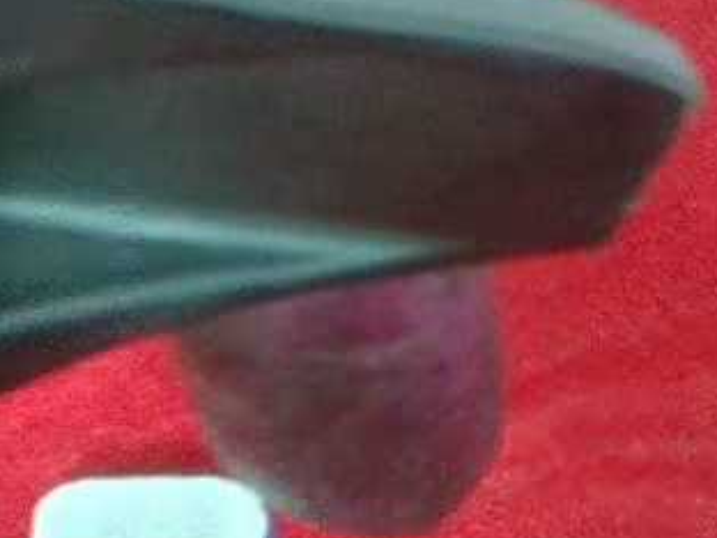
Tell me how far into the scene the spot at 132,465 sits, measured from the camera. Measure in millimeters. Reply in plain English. The depth of the spot at 132,465 is 350mm.
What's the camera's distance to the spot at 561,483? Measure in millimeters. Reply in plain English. The z-distance from the camera to the spot at 561,483 is 331mm.
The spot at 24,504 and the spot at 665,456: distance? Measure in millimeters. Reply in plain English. The estimated distance from the spot at 665,456 to the spot at 24,504 is 157mm.
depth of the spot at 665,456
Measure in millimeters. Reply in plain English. The range from the camera to the spot at 665,456 is 330mm.
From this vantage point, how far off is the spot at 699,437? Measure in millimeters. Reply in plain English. The depth at the spot at 699,437 is 330mm.
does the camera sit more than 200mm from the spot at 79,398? yes
